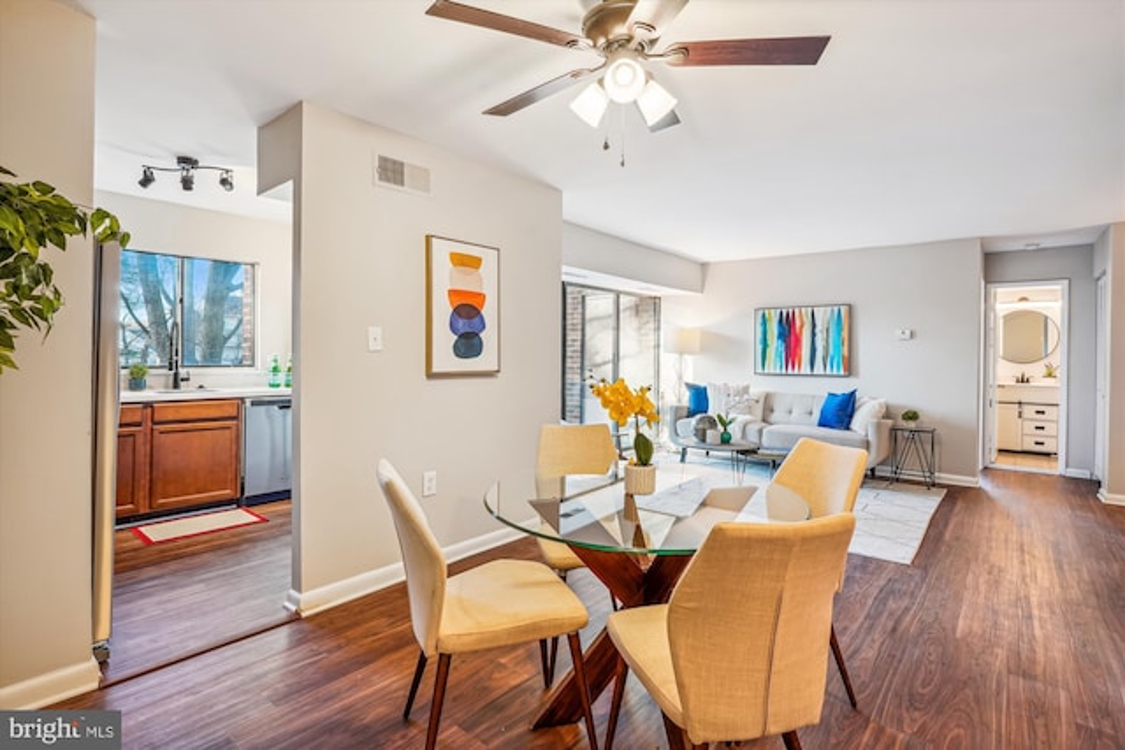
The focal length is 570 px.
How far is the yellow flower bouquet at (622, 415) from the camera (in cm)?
215.8
